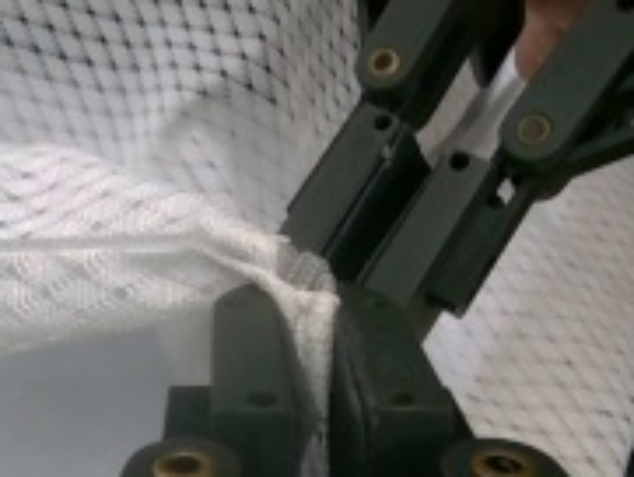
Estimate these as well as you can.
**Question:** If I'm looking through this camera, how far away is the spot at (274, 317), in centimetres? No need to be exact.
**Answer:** 10 centimetres

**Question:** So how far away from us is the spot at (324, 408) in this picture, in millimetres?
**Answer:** 95 millimetres

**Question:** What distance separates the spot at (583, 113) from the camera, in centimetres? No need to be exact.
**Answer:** 12 centimetres

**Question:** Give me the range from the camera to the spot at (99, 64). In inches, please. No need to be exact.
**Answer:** 8 inches

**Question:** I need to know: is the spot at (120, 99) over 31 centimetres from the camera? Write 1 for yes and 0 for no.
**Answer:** 0

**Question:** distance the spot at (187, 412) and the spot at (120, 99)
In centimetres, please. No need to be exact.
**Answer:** 13 centimetres

